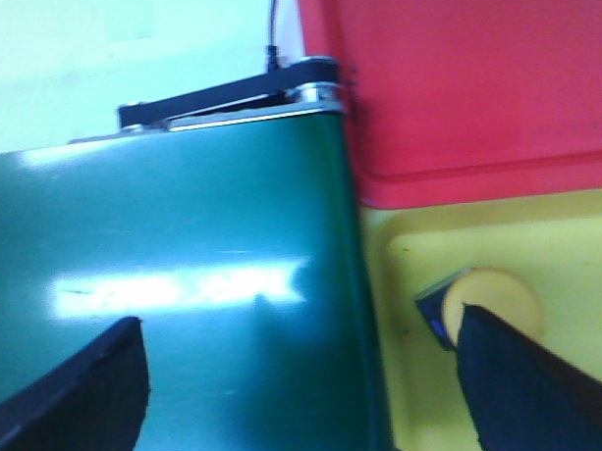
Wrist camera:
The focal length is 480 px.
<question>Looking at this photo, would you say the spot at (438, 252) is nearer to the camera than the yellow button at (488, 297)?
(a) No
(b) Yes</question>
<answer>a</answer>
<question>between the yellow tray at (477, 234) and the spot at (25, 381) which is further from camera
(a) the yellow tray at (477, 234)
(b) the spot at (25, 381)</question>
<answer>a</answer>
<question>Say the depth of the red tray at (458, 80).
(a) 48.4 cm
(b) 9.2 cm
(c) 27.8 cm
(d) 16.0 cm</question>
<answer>c</answer>
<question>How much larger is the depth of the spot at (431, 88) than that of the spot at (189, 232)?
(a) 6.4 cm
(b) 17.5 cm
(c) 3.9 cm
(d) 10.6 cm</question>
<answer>a</answer>
